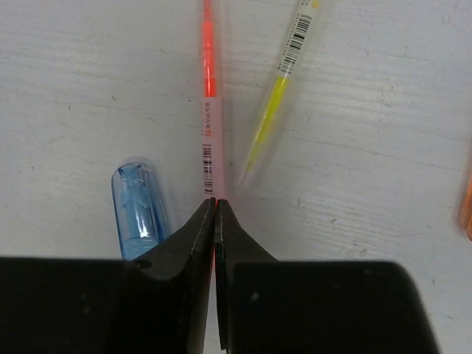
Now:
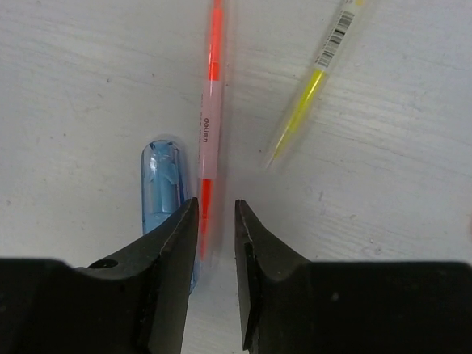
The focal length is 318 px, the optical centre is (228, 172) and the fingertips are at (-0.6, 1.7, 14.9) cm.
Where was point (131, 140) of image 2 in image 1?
[100, 166]
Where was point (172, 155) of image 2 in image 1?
[142, 178]
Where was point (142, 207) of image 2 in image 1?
[118, 233]
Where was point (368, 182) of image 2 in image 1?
[345, 184]
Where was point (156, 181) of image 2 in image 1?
[129, 206]
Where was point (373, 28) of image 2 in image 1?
[332, 28]
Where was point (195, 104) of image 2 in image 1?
[162, 123]
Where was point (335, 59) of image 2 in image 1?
[298, 64]
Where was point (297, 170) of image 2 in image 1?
[272, 179]
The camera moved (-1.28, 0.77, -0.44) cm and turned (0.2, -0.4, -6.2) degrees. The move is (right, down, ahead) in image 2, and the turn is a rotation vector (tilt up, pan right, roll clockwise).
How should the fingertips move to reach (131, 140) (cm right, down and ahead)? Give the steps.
Same point in image 1: (100, 166)
Lens distortion: small
Without the rotation = (100, 166) rotated by (-0.2, 0.4, 6.2) degrees = (104, 153)
Shift in x = 104 - 131 = -27 px
Pixels from centre = 104 - 228 = -124 px
Depth = (focal length * move right - pixels from centre * move ahead) / shift = (318 * (-1.28) - (-124) * (-0.44)) / (-27) = (-407.04 - 54.56) / (-27) = -461.6 / (-27) = 17.1 cm
Right of the camera = (x - centre x) * depth / focal length = (131 - 228) * 17.1 / 318 = -5.2 cm
Down from the camera = (y - centre y) * depth / focal length = (140 - 172) * 17.1 / 318 = -1.7 cm
Offset = (right, down, depth) - fingertips = (-5.2, -1.7, 17.1) - (-0.6, 1.7, 14.9) = (-4.6, -3.4, 2.2) cm
Between the fingers? no
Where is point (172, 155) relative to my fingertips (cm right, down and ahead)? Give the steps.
Same point in image 1: (142, 178)
Lens distortion: small
Without the rotation = (142, 178) rotated by (-0.2, 0.4, 6.2) degrees = (144, 170)
Shift in x = 144 - 172 = -28 px
Pixels from centre = 144 - 228 = -84 px
Depth = (focal length * move right - pixels from centre * move ahead) / shift = (318 * (-1.28) - (-84) * (-0.44)) / (-28) = (-407.04 - 36.96) / (-28) = -444 / (-28) = 15.9 cm
Right of the camera = (x - centre x) * depth / focal length = (172 - 228) * 15.9 / 318 = -2.8 cm
Down from the camera = (y - centre y) * depth / focal length = (155 - 172) * 15.9 / 318 = -0.9 cm
Offset = (right, down, depth) - fingertips = (-2.8, -0.9, 15.9) - (-0.6, 1.7, 14.9) = (-2.2, -2.6, 1.0) cm
Between the fingers? no
